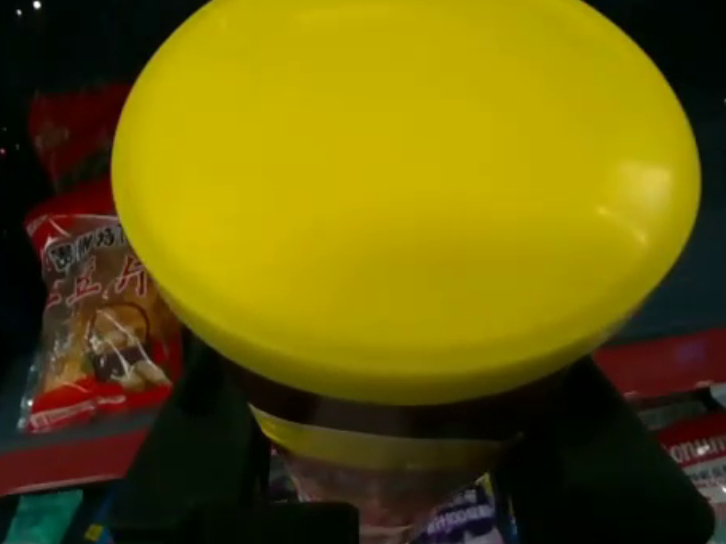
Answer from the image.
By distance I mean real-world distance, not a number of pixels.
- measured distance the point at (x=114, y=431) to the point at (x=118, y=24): 16 inches.
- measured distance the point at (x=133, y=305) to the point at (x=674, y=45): 23 inches.
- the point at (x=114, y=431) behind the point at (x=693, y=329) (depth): 3 inches.
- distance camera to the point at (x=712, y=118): 21 inches.
